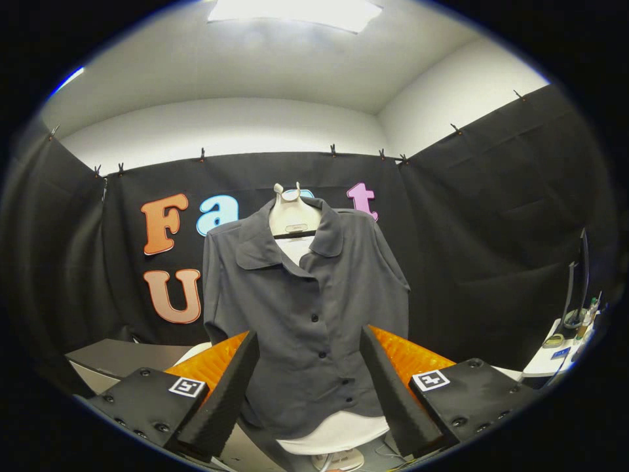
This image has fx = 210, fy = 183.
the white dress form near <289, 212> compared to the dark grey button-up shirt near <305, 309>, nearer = The dark grey button-up shirt.
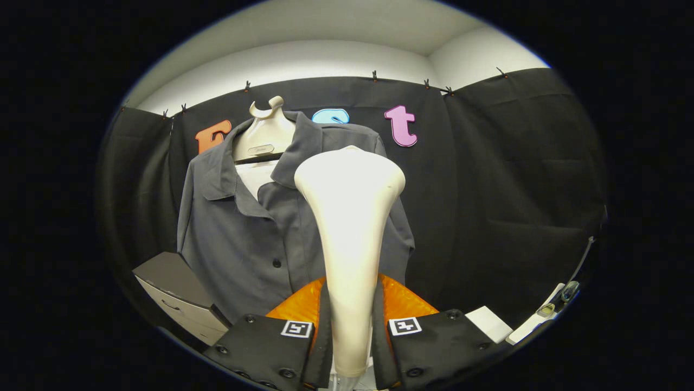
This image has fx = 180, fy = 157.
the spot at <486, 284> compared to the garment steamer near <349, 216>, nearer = The garment steamer near <349, 216>.
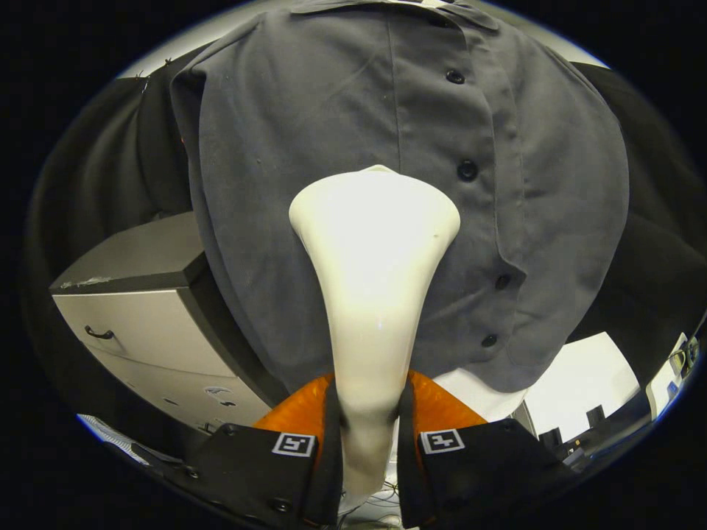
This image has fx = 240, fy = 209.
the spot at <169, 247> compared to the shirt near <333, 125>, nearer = The shirt near <333, 125>.
